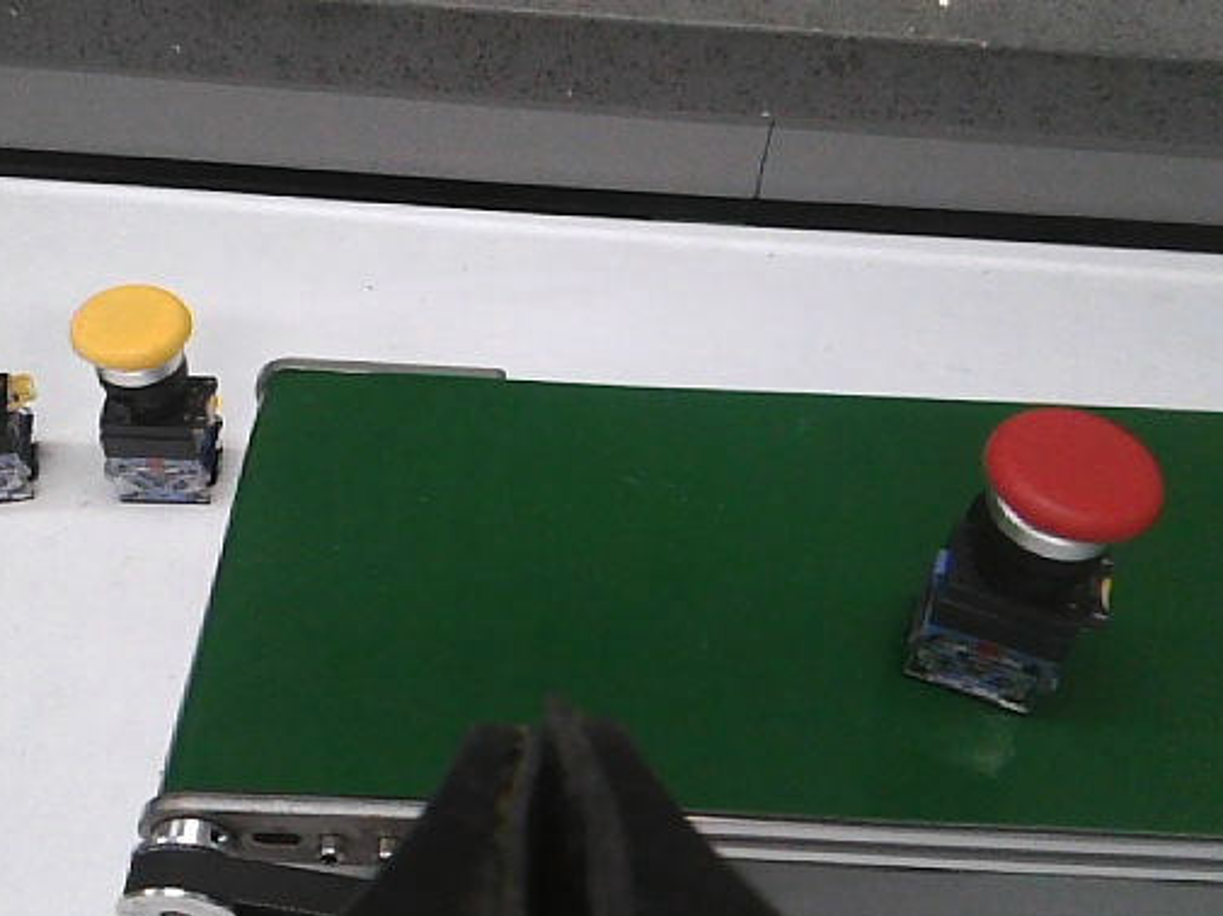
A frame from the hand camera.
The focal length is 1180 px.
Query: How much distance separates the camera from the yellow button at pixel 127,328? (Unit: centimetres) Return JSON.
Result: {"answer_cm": 38.2}
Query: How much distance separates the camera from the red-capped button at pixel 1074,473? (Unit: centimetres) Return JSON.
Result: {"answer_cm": 27.3}
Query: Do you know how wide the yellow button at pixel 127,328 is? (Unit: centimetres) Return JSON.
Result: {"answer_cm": 3.7}
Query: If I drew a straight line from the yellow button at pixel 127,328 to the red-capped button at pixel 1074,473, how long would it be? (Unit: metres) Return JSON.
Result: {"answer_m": 0.281}
